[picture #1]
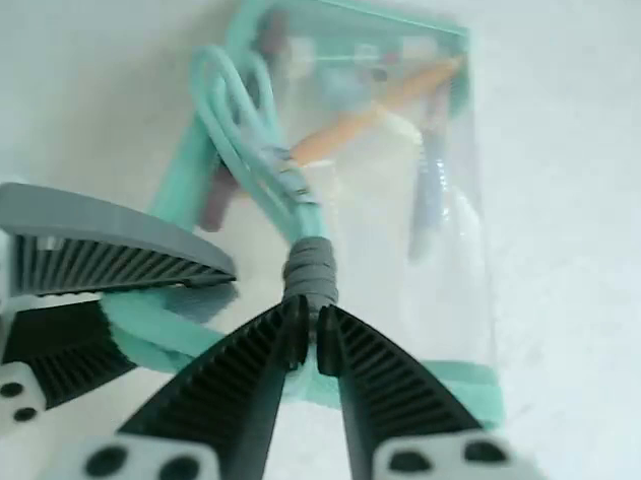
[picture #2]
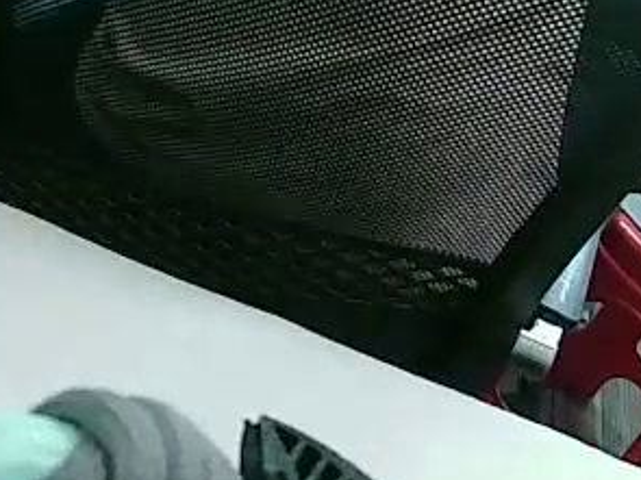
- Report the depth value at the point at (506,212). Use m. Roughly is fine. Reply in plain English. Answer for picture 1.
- I'd say 0.28 meters.
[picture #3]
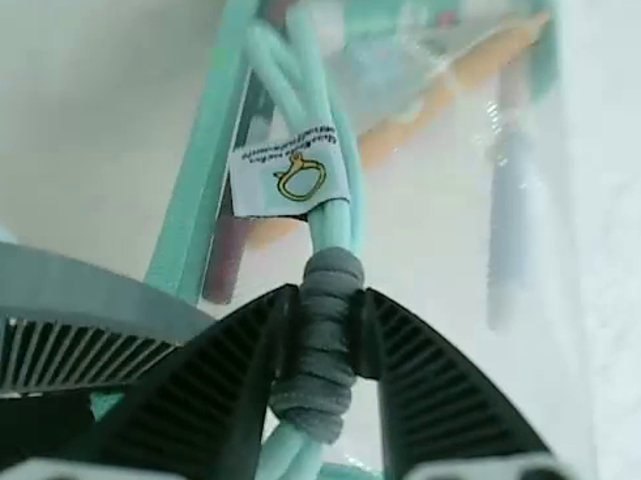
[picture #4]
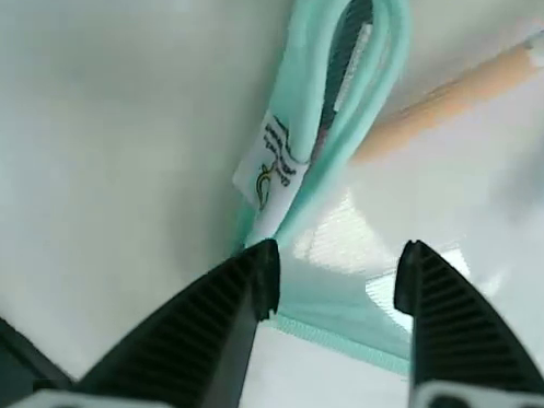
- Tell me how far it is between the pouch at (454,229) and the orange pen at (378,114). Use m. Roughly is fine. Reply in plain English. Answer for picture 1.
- Around 0.08 meters.
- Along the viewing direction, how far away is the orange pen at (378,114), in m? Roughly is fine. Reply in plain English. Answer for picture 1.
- 0.26 meters.
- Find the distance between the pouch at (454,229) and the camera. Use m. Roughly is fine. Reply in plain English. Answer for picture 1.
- Roughly 0.28 meters.
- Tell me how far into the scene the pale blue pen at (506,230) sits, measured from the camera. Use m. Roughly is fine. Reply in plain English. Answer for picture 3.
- The camera is 0.28 meters from the pale blue pen at (506,230).
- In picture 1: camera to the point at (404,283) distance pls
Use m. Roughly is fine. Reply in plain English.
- That's 0.28 meters.
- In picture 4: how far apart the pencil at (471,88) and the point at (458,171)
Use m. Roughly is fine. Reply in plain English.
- approx 0.03 meters
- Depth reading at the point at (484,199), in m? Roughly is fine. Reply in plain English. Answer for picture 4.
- Depth: 0.19 meters.
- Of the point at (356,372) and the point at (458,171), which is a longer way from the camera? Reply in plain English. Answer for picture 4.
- The point at (356,372) is farther.
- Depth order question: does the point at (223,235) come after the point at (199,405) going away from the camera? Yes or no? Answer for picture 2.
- Yes
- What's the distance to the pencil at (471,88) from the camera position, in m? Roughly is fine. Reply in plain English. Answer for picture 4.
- It's roughly 0.16 meters from the lens.
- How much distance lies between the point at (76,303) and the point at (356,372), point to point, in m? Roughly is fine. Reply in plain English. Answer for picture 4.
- approx 0.13 meters
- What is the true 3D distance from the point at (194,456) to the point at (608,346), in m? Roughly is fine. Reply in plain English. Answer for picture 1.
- 0.33 meters
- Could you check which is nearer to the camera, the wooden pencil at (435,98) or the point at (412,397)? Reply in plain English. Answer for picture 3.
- Going with the point at (412,397).
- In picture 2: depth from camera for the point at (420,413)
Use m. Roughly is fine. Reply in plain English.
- It's about 0.42 meters away.
